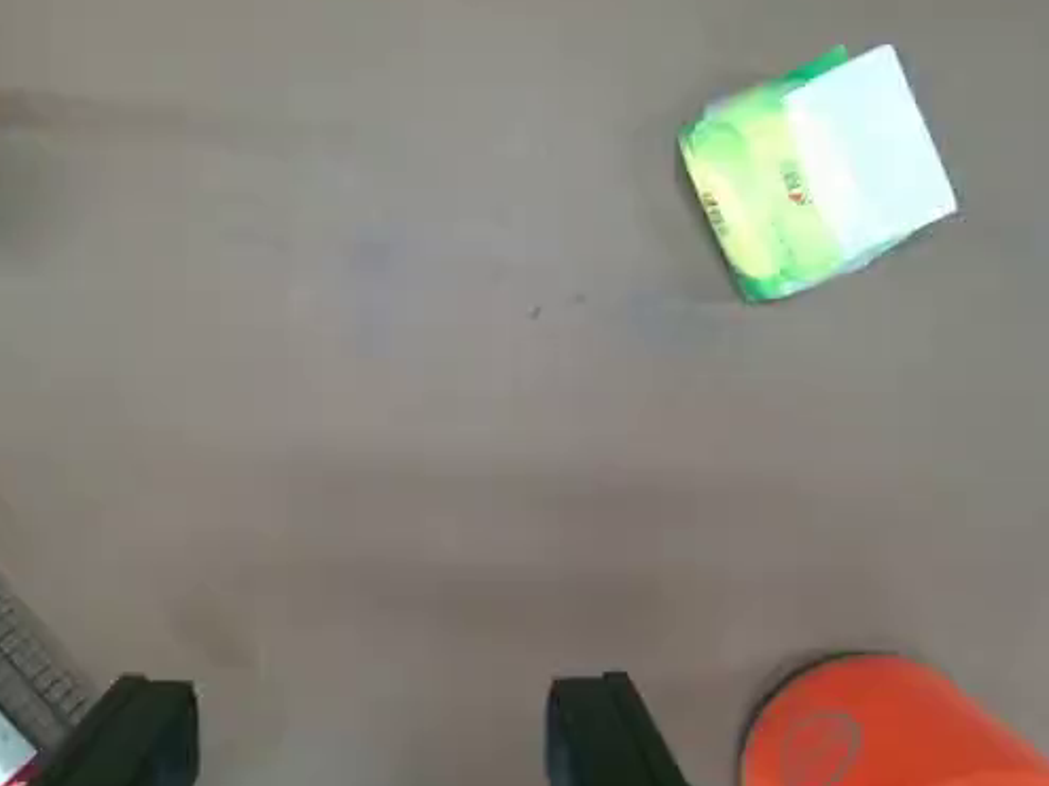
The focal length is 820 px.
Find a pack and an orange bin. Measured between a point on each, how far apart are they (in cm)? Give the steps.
Pack: at (812, 172), depth ≈ 50.6 cm
Orange bin: at (901, 765), depth ≈ 47.5 cm
Gap across the image ≈ 35.9 cm
Depth gap = 50.6 - 47.5 = 3.1 cm
Straight-line distance = sqrt(gap across the image^2 + depth gap^2) = sqrt(35.9^2 + 3.1^2) = 36.0 cm
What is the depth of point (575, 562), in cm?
61.1
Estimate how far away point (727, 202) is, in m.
0.532
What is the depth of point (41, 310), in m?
0.608
